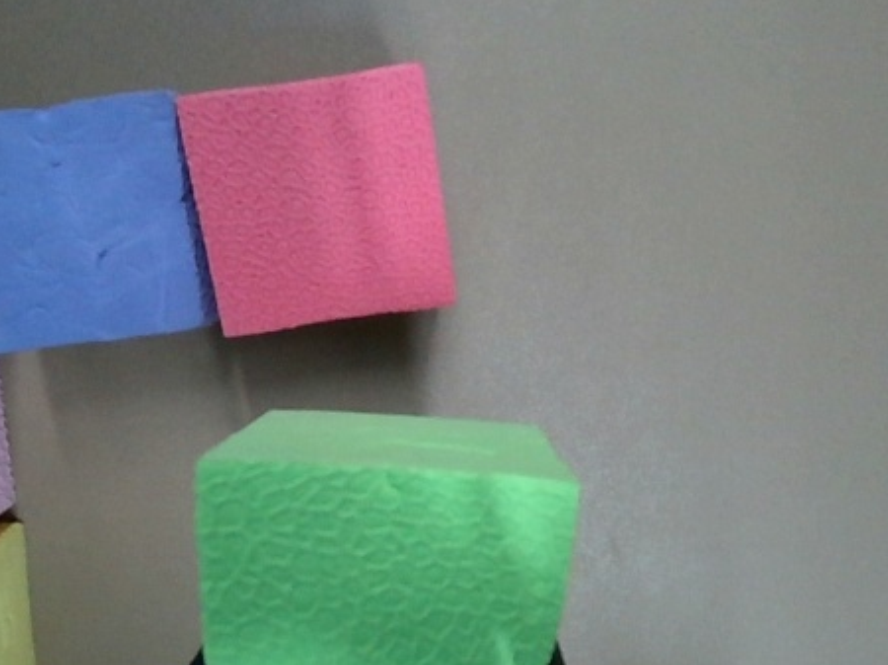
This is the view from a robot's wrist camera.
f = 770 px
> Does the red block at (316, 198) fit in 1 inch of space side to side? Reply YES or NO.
NO
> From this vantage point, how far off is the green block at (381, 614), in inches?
In camera coordinates, the green block at (381, 614) has a depth of 4.7 inches.
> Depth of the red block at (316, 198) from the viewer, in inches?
The distance from the camera to the red block at (316, 198) comes out to 7.3 inches.
